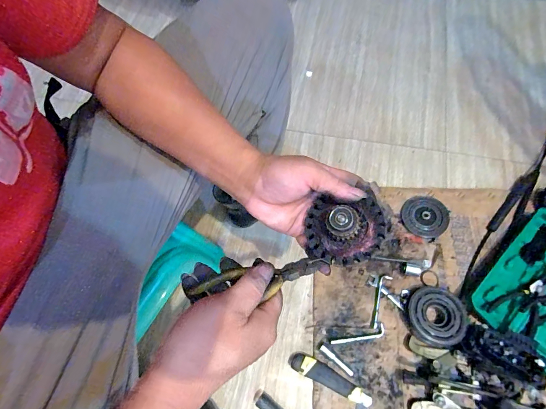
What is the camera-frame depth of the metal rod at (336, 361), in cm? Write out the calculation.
Opposite edges: (320, 345), (353, 376)
Real size parallel to the image plane ≈ 8.9 cm
Size in the image = √((353 − 320)² + (376 − 345)²) = 45 px
Focal length ≈ 310 px
Distance from the camera = focal length × real size ÷ size in the image = 310 × 8.9 ÷ 45 = 61.3 cm
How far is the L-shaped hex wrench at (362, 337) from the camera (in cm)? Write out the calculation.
Opposite edges: (330, 344), (383, 326)
Real size parallel to the image plane ≈ 11.7 cm
Size in the image = √((383 − 330)² + (344 − 326)²) = 56 px
Distance from the camera = focal length × real size ÷ size in the image = 310 × 11.7 ÷ 56 = 64.8 cm
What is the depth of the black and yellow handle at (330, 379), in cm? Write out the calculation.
Opposite edges: (290, 356), (372, 401)
Real size parallel to the image plane ≈ 18.1 cm
Size in the image = √((372 − 290)² + (401 − 356)²) = 94 px
Distance from the camera = focal length × real size ÷ size in the image = 310 × 18.1 ÷ 94 = 59.7 cm
